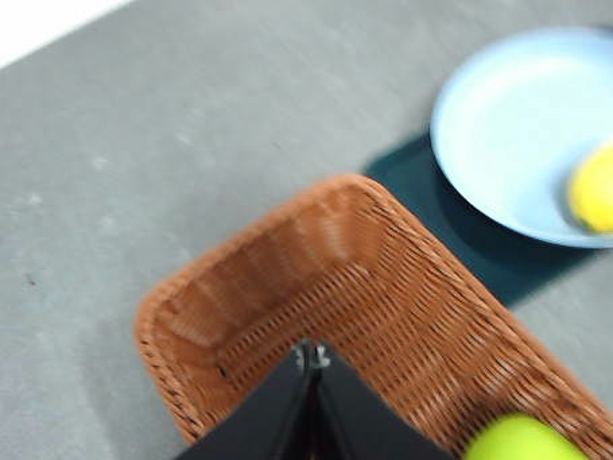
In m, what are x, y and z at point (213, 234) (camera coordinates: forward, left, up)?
(0.507, 0.077, -0.003)

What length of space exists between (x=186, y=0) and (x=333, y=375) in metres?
0.65

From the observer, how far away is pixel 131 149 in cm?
57.6

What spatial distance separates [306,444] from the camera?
0.11 meters

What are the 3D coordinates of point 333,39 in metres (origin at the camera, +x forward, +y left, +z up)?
(0.609, -0.027, 0.188)

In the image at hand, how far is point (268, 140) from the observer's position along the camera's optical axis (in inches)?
21.75

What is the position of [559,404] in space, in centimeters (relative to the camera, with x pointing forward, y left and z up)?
(33.6, -14.0, -9.6)

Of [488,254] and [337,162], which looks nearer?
[488,254]

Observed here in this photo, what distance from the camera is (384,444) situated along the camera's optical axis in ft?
0.28

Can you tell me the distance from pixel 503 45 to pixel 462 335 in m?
0.27

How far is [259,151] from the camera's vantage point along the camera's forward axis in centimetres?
54.7

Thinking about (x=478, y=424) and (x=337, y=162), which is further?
(x=337, y=162)

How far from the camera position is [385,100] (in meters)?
0.55

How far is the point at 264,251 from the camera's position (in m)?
0.43

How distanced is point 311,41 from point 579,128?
268 millimetres

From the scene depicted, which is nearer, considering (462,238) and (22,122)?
(462,238)

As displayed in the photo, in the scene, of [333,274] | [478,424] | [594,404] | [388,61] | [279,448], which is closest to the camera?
[279,448]

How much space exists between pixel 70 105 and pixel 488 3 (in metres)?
0.42

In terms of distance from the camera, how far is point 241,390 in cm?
41.9

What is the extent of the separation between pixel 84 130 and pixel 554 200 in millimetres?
433

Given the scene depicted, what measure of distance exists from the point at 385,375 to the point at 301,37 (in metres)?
0.37

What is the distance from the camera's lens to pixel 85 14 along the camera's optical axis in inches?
26.83

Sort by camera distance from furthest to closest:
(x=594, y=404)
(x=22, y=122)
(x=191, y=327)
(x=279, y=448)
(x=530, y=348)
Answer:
(x=22, y=122)
(x=191, y=327)
(x=530, y=348)
(x=594, y=404)
(x=279, y=448)
